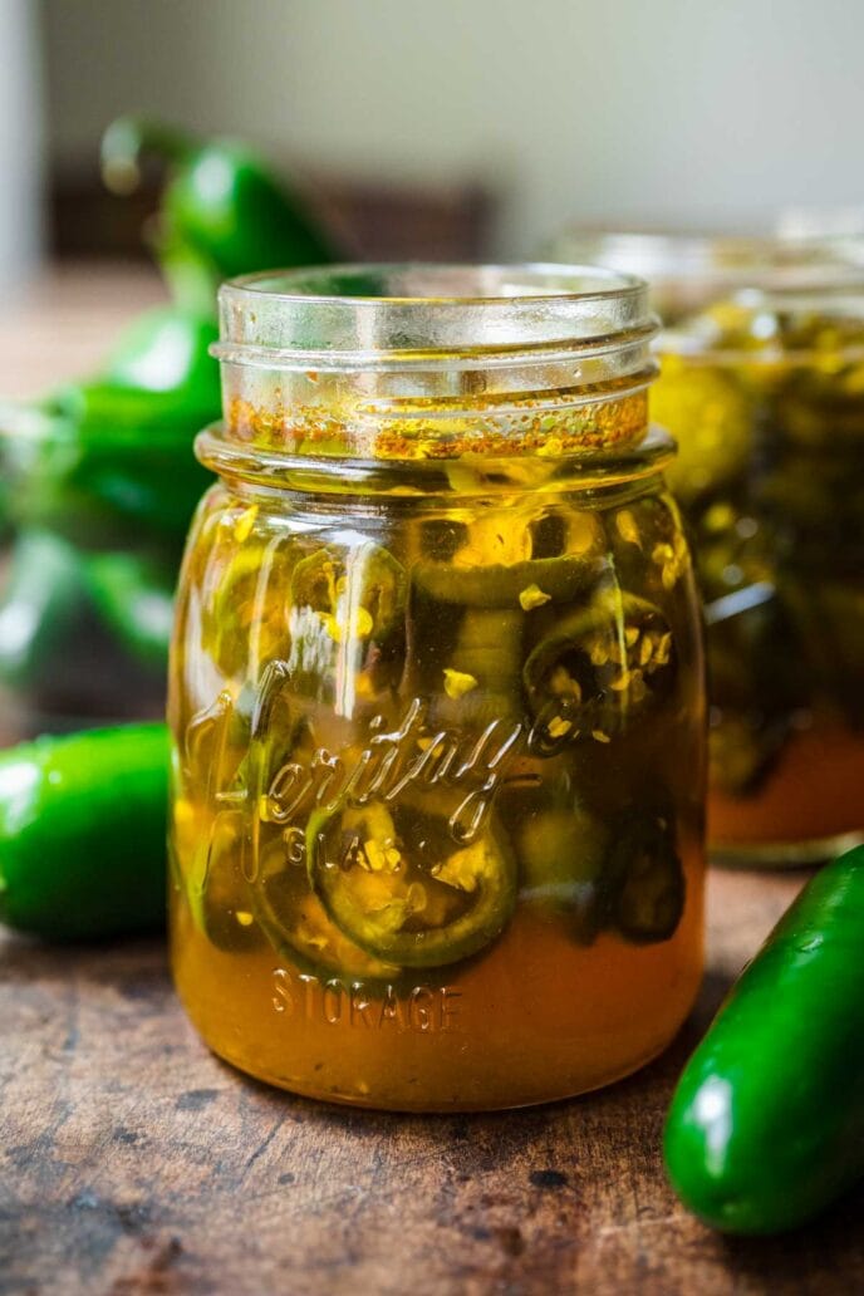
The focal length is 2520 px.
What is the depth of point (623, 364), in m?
0.36
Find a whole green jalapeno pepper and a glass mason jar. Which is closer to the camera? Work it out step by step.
Whole green jalapeno pepper: at (216, 200), depth ≈ 56.8 cm
Glass mason jar: at (436, 695), depth ≈ 34.8 cm
Depths: 34.8 < 56.8
Closer to the camera: glass mason jar
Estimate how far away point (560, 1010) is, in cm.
35.9
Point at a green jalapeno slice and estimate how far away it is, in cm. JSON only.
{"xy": [411, 883], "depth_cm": 34.8}
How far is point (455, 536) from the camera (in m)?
0.35
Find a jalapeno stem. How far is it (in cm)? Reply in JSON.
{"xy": [135, 148], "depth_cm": 56.6}
